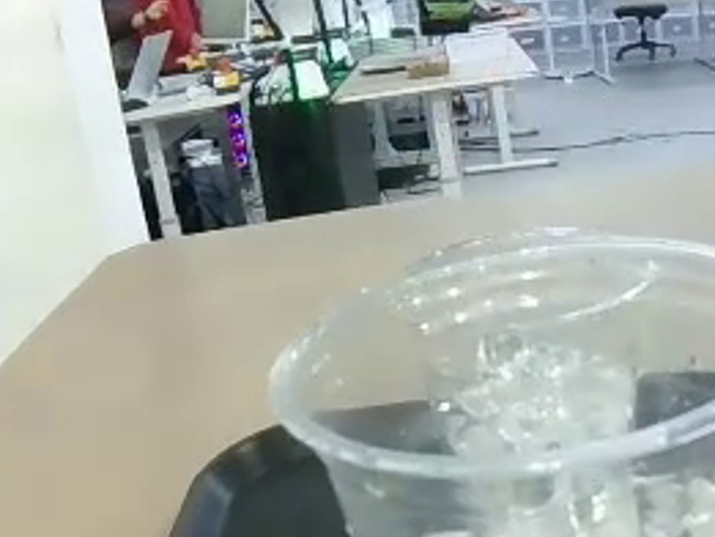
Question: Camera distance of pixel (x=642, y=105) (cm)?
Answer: Its depth is about 529.2 cm.

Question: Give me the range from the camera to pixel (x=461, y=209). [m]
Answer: It's roughly 0.802 m from the lens.

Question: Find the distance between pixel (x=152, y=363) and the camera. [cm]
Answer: The camera is 59.4 cm from pixel (x=152, y=363).

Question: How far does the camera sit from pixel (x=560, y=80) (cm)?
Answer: Looks like 572.7 cm.

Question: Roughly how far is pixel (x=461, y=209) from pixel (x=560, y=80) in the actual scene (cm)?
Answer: The distance is about 515.7 cm.

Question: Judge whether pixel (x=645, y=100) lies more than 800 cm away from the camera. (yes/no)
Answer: No.

